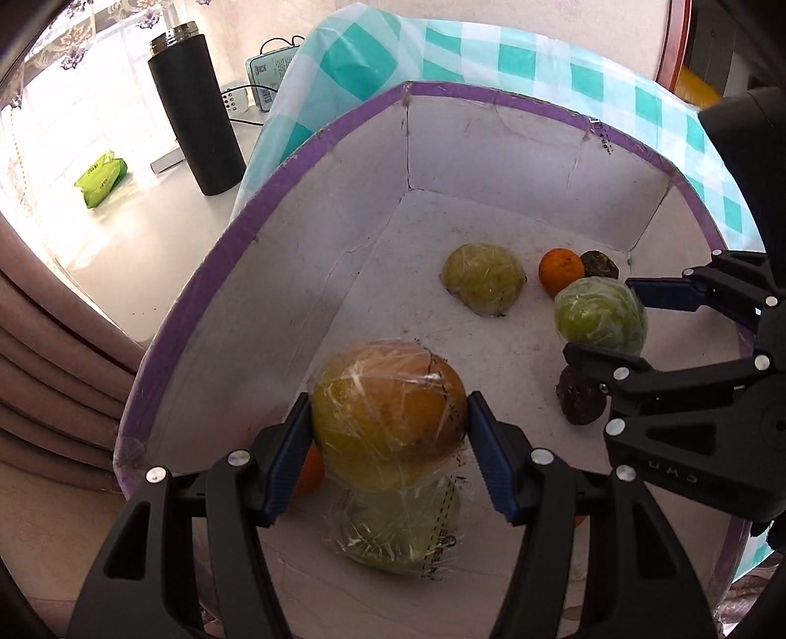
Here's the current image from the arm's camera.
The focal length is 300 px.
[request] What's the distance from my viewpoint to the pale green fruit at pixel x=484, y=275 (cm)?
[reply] 20.4
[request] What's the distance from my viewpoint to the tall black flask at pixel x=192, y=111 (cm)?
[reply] 20.2
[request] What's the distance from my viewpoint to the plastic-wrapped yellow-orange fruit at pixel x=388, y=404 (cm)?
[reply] 9.5
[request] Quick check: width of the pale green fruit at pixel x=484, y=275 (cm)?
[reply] 5.8
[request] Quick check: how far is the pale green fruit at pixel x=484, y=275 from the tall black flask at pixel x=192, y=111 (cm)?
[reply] 32.7
